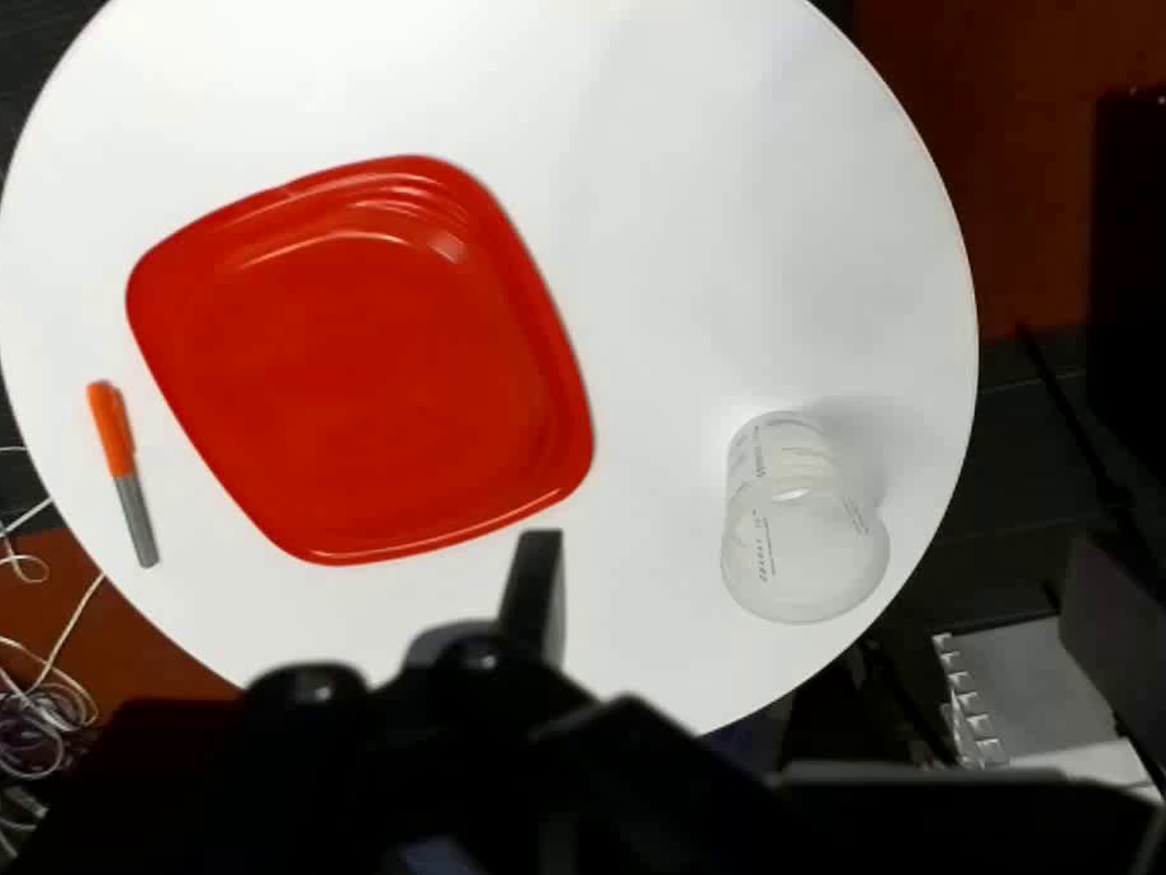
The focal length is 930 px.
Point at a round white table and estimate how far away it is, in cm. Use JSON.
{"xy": [705, 227], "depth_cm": 54.4}
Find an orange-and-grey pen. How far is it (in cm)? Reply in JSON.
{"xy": [124, 471], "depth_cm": 62.0}
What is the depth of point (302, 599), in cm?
68.0
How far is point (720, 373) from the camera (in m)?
0.594
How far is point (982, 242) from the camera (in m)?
1.341
